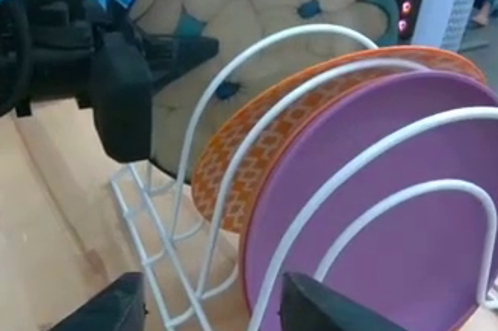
Question: How far is the brownish speckled plate seen at (264, 2) laterally from where the fingertips are, in millimetres?
Answer: 45 to the right

Question: Relative to the hand, does the orange plate seen at (268, 132) fall on the left or right?
Answer: right

Question: would 100 mm of forward travel leave the gripper short of the brownish speckled plate seen at (264, 2)
Write 1 for yes and 0 for no.
Answer: 1

Question: Along the approach direction, how far must the gripper still advance to reach the orange plate seen at (268, 132), in millimetres? Number only.
Answer: 173

Question: How much should the hand move up or down, in its own frame, to line up with the brownish speckled plate seen at (264, 2), in millimetres?
Answer: 71 up

